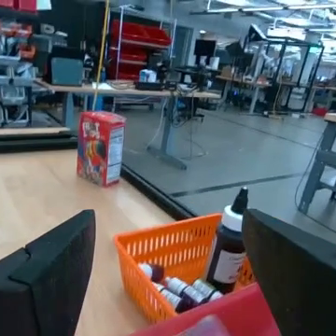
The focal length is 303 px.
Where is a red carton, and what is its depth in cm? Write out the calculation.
Pixel: (101, 147)
Edges: (96, 182), (103, 111)
Size in pixels = sqrt((103 - 96)^2 + (182 - 111)^2) = 71 px
Actual size: about 12.5 cm
Depth = focal length * actual size / size in pixels = 303 * 12.5 / 71 = 53.3 cm
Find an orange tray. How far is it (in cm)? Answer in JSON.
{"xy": [180, 261], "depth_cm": 34.6}
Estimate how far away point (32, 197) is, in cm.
46.8
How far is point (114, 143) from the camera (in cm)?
51.1
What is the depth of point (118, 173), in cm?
54.7
